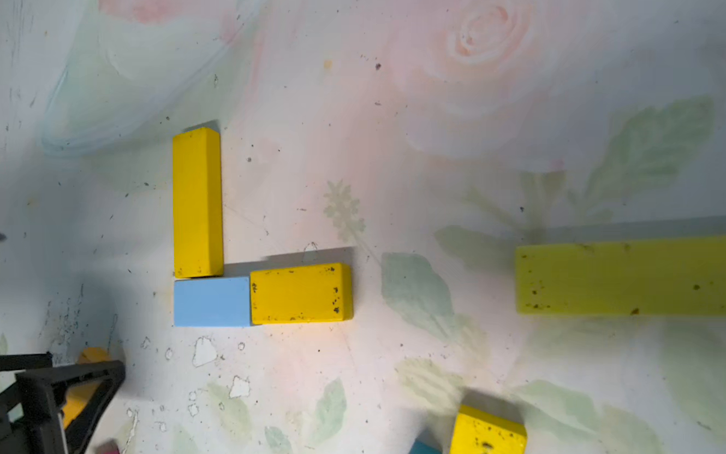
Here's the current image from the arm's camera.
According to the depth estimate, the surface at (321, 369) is 20.8 centimetres from the camera.
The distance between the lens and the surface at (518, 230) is 18.8 centimetres.
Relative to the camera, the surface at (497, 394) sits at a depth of 18.1 centimetres.
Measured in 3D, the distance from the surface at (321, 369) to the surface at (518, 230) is 12.6 centimetres.
